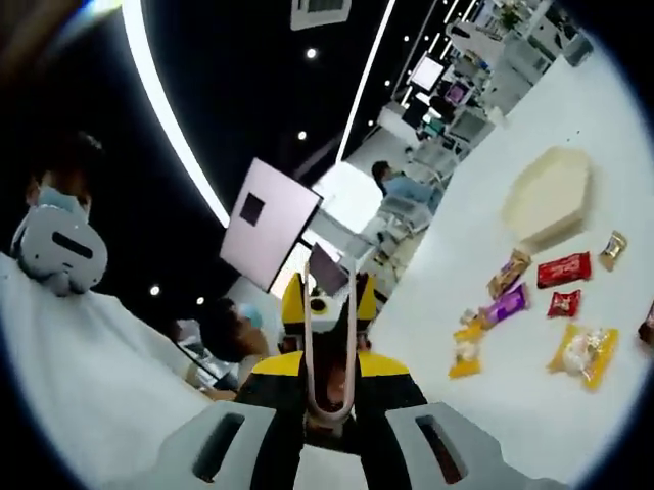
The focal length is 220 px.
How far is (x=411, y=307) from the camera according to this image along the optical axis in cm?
52.0

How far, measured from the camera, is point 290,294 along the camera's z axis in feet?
0.554

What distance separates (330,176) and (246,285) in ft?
11.172

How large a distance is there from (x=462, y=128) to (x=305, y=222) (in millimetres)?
1912

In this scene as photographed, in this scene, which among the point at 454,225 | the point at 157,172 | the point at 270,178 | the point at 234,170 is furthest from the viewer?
the point at 234,170

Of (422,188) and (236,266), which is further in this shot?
(422,188)

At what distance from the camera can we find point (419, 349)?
1.172 ft

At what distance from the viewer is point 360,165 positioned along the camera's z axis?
538.6cm

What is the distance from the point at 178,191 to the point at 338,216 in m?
3.684

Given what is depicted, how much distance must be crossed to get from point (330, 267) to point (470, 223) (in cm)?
61.2

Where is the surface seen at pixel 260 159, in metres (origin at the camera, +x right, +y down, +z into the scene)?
(-0.295, -0.387, 0.806)

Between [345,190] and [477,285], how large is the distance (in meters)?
5.246

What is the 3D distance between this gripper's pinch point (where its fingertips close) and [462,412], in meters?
0.198

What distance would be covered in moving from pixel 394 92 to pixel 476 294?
21.625ft

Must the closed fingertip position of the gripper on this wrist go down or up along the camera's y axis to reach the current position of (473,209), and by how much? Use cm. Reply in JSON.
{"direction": "up", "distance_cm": 17.8}

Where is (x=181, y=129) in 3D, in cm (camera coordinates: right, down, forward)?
(-118.3, -98.0, 119.5)

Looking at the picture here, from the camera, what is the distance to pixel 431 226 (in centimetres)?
82.0

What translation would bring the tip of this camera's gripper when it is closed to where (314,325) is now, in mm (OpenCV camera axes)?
(-33, 36, 135)

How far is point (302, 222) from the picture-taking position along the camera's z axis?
0.877m

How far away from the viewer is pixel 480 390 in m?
0.168

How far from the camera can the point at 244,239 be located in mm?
998

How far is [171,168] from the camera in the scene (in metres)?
1.771

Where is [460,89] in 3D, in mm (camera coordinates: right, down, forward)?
(1606, -2037, 1739)

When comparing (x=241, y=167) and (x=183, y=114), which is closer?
(x=183, y=114)

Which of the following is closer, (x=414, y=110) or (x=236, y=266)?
(x=236, y=266)

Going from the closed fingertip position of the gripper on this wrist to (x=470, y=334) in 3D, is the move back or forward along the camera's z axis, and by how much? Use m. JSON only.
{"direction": "forward", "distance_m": 0.114}

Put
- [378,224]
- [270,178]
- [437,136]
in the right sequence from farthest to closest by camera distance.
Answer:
[378,224]
[437,136]
[270,178]
